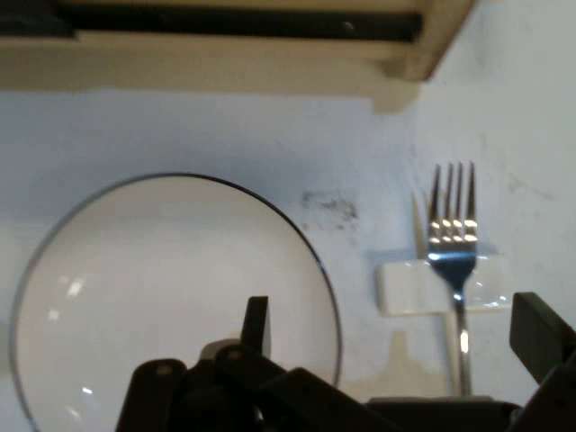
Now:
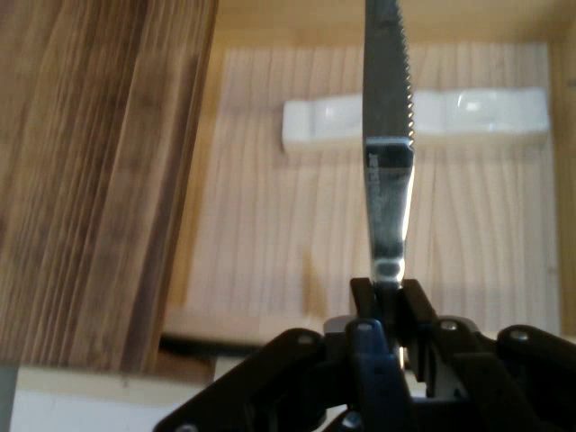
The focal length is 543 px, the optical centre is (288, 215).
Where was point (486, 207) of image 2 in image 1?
out of view
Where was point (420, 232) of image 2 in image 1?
out of view
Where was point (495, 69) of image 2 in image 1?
out of view
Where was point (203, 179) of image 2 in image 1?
out of view
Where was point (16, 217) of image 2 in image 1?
out of view
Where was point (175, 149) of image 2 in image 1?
out of view
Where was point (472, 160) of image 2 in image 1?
out of view
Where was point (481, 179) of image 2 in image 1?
out of view
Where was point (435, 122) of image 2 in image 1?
out of view
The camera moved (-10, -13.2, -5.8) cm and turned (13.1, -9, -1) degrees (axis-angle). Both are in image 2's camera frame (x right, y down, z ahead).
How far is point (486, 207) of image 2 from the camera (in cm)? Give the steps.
In image 1: out of view, so can't triangulate
Depth by eye ≈ 43.9 cm
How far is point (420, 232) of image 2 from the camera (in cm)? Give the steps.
In image 1: out of view, so can't triangulate
Depth by eye ≈ 44.1 cm
